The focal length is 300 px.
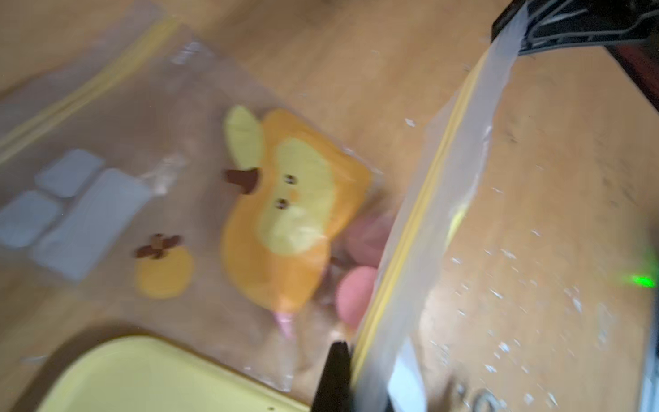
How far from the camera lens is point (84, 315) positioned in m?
0.189

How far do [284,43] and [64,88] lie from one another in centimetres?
15.6

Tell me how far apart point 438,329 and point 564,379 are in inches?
6.41

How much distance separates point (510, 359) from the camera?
0.938 feet

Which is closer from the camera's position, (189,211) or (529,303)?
(189,211)

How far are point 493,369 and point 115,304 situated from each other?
30.5 centimetres

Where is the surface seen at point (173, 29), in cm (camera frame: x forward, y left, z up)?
(22.7, 11.8, 12.6)

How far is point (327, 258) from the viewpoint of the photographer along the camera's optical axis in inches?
9.47

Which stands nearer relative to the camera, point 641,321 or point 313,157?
point 313,157

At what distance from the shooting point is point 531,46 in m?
0.136

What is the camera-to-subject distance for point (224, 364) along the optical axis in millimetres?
208

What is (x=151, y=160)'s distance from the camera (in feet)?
0.684

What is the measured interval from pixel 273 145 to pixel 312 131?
0.038m

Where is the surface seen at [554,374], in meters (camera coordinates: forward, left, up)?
(0.302, -0.227, -0.158)

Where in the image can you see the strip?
(425, 192)

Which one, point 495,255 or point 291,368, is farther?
point 495,255

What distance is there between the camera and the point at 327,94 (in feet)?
0.859

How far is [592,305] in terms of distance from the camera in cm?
33.4
